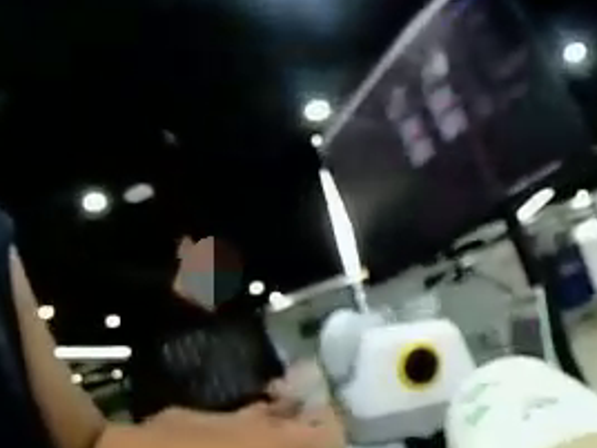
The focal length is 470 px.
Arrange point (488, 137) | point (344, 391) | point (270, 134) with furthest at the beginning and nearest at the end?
point (270, 134) > point (488, 137) > point (344, 391)

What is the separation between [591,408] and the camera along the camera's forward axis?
91 mm

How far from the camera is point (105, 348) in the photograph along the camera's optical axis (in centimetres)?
541.5

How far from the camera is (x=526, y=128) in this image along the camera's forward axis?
55.6 centimetres

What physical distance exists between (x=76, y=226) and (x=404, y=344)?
163.46 inches

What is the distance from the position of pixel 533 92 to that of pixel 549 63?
45 mm

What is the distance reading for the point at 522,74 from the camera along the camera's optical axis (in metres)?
0.545

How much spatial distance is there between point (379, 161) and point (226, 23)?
189.0cm

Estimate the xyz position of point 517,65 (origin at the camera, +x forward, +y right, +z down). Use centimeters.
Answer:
(54.8, 27.0, -21.8)

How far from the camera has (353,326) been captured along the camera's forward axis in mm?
271

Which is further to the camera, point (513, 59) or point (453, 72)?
point (453, 72)

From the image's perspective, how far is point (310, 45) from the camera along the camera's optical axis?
2674 millimetres

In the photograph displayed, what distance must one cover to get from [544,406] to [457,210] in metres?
0.638

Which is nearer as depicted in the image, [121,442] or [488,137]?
[121,442]

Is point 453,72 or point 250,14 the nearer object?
point 453,72

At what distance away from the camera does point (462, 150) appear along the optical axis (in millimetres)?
674

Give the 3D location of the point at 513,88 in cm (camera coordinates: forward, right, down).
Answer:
(56.4, 27.1, -19.1)

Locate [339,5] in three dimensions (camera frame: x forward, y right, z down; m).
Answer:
(2.412, 0.148, -1.204)

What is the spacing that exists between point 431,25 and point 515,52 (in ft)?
0.568

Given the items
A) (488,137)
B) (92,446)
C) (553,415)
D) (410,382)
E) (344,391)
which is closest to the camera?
(553,415)

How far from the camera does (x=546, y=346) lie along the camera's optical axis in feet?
1.845

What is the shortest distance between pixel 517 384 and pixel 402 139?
71.3 centimetres

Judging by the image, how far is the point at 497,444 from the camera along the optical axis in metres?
0.096
